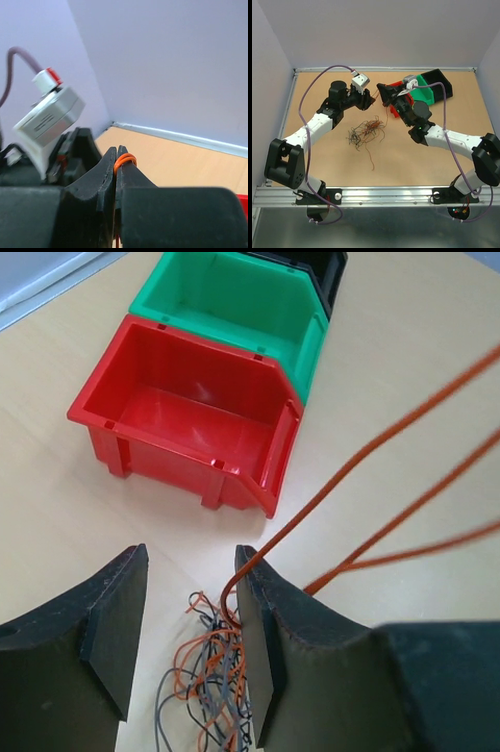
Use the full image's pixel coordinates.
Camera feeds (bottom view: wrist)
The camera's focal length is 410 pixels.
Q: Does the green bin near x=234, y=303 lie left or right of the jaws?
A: right
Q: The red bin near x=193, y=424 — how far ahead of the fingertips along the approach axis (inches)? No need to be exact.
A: 9 in
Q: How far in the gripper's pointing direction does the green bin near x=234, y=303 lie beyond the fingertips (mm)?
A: 370 mm
